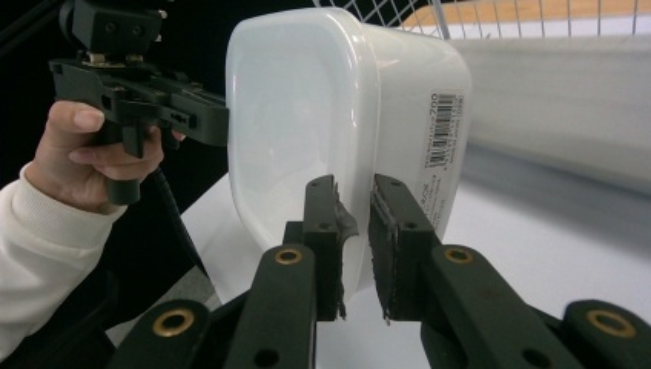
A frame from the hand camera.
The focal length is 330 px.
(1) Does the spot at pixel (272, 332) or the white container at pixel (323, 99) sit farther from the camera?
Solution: white container at pixel (323, 99)
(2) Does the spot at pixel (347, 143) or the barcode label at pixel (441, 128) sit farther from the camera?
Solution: barcode label at pixel (441, 128)
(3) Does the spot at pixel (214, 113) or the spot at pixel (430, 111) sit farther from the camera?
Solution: spot at pixel (214, 113)
